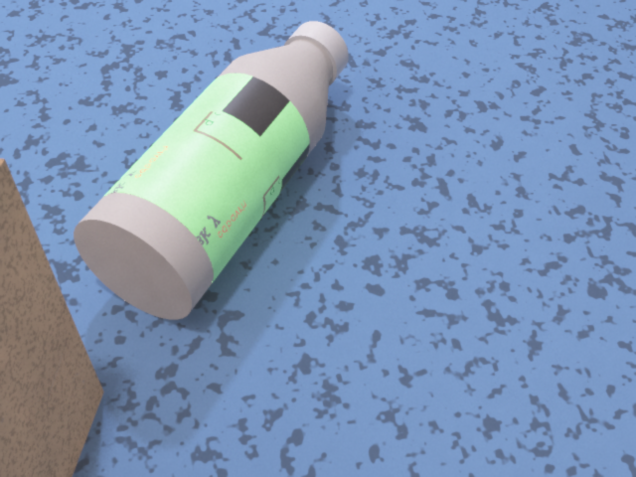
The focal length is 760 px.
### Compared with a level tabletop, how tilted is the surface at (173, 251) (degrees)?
45

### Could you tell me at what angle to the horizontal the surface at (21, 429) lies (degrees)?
90

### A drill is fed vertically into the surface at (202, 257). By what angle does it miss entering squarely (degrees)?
69

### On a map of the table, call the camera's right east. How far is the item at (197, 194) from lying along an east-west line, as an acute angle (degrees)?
63

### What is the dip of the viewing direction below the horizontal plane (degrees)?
51

